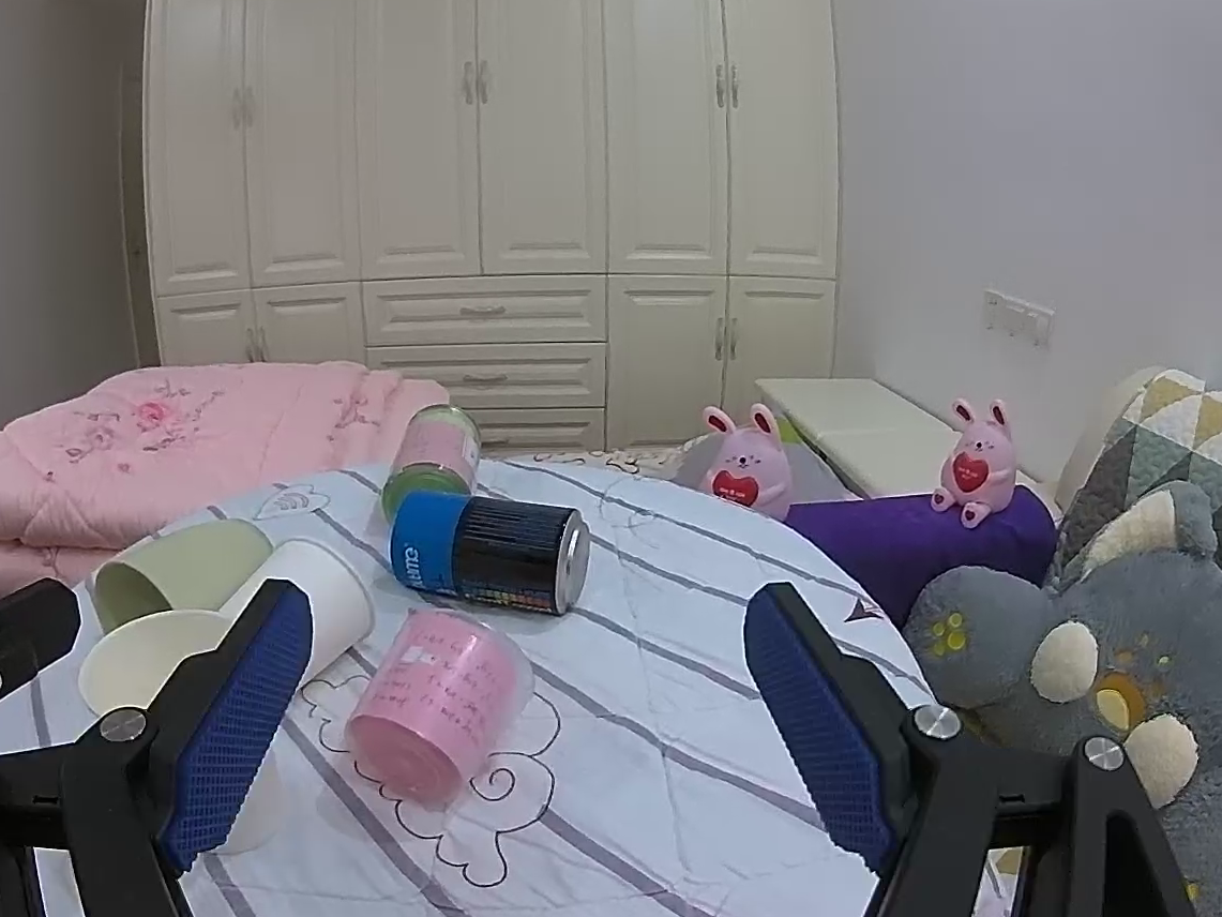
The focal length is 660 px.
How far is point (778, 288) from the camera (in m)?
2.030
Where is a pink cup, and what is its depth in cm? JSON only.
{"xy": [450, 687], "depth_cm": 25.0}
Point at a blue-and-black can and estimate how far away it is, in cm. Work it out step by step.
Position in the image: (492, 552)
Edges: (482, 602), (496, 498)
Span in pixels = √((496 − 482)² + (602 − 498)²) = 105 px
Actual span ≈ 6.3 cm
Distance = focal length × actual span ÷ span in pixels = 660 × 6.3 ÷ 105 = 39.6 cm
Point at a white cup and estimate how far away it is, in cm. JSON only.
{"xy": [129, 667], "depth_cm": 21.6}
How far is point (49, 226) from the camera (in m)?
2.509
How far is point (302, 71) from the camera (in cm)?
184.1
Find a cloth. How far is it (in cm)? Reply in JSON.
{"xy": [890, 542], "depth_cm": 72.2}
